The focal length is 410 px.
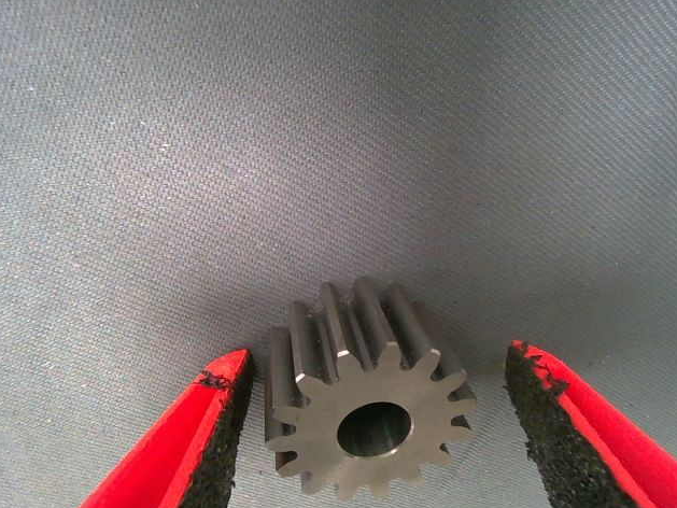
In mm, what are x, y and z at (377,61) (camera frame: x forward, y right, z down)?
(80, 8, -38)

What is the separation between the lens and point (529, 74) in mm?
86

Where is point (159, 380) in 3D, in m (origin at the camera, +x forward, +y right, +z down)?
(0.102, -0.044, 0.031)

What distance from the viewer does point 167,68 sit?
76 mm

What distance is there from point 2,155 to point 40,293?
1.16 inches

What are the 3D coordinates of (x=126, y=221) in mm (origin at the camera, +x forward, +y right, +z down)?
(86, -44, -7)

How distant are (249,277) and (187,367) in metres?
0.03

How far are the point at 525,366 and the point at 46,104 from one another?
0.342ft

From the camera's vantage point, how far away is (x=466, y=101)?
8.6 cm

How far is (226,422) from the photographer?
0.08m

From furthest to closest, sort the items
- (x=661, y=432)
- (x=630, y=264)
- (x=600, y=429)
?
(x=661, y=432) → (x=630, y=264) → (x=600, y=429)

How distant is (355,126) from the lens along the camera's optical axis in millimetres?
85

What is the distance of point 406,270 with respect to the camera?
0.328 ft

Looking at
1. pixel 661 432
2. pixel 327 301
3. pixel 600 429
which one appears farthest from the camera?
pixel 661 432

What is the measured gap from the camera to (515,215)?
3.90 inches

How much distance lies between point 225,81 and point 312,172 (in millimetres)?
24

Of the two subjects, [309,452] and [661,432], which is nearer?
[309,452]

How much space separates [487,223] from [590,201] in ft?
0.09

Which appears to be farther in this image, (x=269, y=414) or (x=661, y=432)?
(x=661, y=432)

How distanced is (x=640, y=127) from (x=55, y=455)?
164mm

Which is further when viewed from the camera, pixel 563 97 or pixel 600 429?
pixel 563 97

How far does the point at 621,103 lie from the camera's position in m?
0.09

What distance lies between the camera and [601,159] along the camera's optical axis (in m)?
0.10
